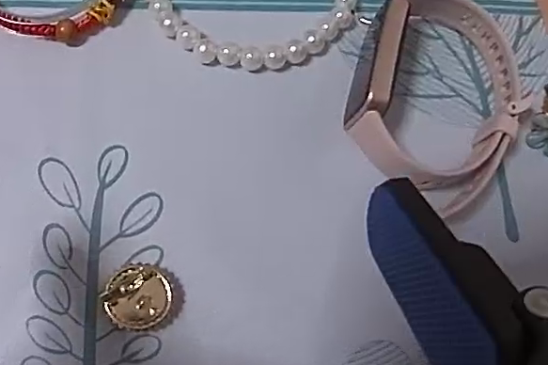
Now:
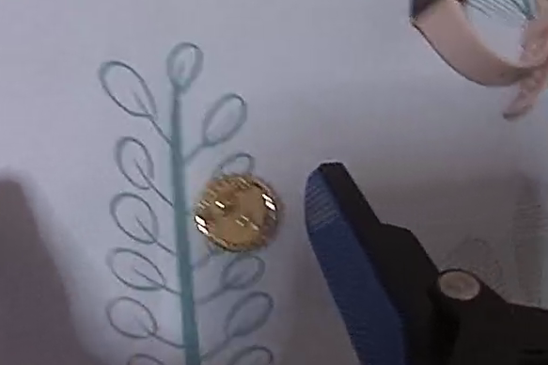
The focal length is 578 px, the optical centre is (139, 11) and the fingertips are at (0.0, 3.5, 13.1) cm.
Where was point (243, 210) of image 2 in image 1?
[143, 296]
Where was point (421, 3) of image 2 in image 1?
[353, 110]
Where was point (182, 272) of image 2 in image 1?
[87, 342]
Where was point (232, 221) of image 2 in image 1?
[133, 305]
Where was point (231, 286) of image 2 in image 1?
[129, 359]
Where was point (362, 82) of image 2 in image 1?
[282, 185]
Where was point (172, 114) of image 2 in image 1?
[95, 207]
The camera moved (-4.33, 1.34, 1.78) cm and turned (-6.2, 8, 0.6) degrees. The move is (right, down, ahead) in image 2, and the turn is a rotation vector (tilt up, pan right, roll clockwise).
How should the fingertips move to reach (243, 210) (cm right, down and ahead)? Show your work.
In image 1: (143, 296)
Lens distortion: large, but it mostly cancels out here
With the camera's turn undone = (143, 296) rotated by (6.2, -8, -0.6) degrees = (66, 224)
Shift in x = 66 - 243 = -177 px
Pixels from centre = 66 - 139 = -73 px
Depth = (focal length · move right - pixels from centre · move ahead) / shift = (578 · (-4.33) - (-73) · 1.78) / (-177) = (-2502.74 - (-129.94)) / (-177) = -2372.8 / (-177) = 13.4 cm
Right of the camera ≈ 2.5 cm
Down from the camera ≈ 4.9 cm
From the fingertips = (right, down, depth) - fingertips = (2.5, 4.9, 13.4) - (0.0, 3.5, 13.1) = (2.5, 1.4, 0.3) cm
Between the fingers? maybe
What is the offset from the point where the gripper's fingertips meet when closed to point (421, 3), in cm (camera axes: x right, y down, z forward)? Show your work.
In image 1: (353, 110)
Lens distortion: too large to triangulate
Depth by eye ≈ 15.8 cm
Right of the camera ≈ 8.4 cm
Down from the camera ≈ -0.3 cm
From the fingertips = (right, down, depth) - fingertips = (8.4, -0.3, 15.8) - (0.0, 3.5, 13.1) = (8.4, -3.8, 2.7) cm
Between the fingers? no
